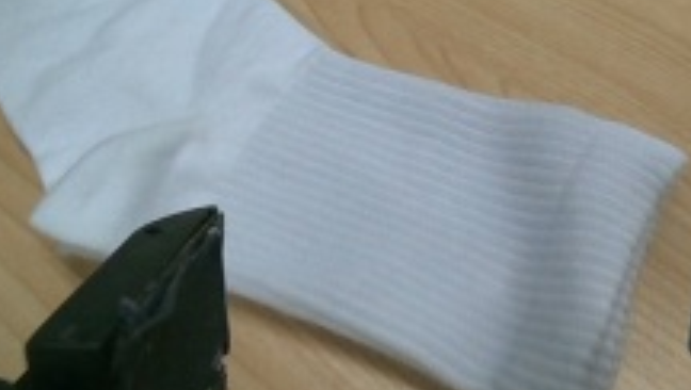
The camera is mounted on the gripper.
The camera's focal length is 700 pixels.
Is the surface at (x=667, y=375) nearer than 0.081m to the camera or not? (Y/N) N
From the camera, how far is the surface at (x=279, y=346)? 0.166m
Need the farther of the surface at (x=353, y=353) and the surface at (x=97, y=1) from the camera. the surface at (x=97, y=1)
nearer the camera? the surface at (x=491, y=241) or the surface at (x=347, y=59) the surface at (x=491, y=241)
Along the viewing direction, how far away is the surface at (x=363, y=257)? 0.165m
